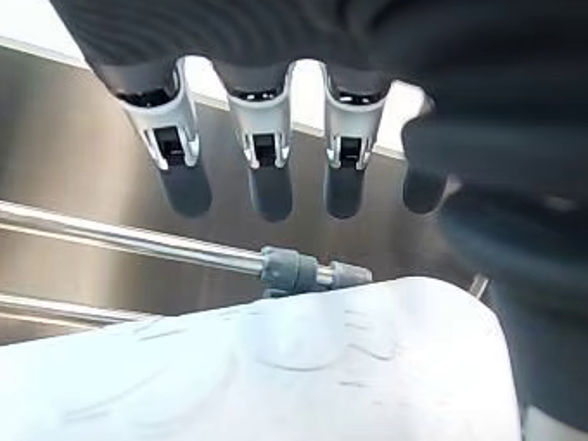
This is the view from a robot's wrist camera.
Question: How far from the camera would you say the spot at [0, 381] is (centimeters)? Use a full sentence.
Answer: The spot at [0, 381] sits 10.2 centimeters from the camera.

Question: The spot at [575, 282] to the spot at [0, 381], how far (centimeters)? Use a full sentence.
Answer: The segment joining the spot at [575, 282] and the spot at [0, 381] has a length of 10.0 centimeters.

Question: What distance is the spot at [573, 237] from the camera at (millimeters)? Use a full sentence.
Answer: The camera is separated from the spot at [573, 237] by 55 millimeters.

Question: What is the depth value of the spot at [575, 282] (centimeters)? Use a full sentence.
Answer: From the viewpoint of this photo, the spot at [575, 282] is 5.4 centimeters away.

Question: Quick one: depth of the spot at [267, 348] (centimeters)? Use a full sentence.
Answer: The spot at [267, 348] appears at a camera distance of 11.4 centimeters.

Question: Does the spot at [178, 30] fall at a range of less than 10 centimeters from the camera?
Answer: yes

